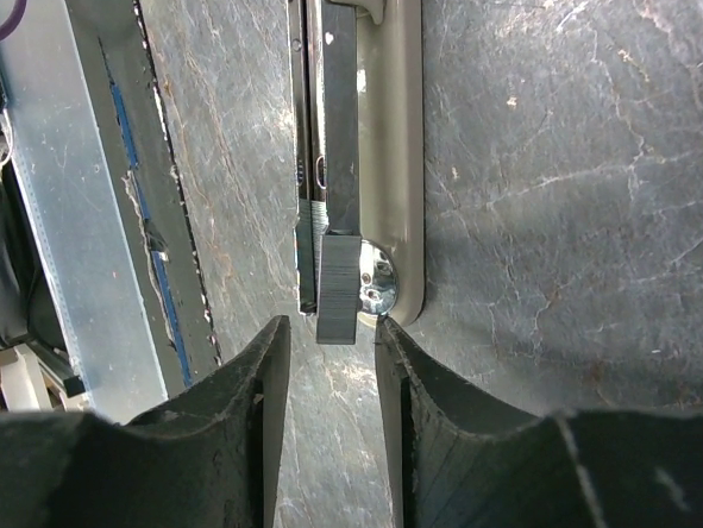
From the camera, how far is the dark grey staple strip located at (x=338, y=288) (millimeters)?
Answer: 144 mm.
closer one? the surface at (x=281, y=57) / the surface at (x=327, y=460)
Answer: The surface at (x=281, y=57).
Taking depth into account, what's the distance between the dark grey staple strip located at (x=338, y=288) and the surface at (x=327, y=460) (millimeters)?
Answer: 132 mm.
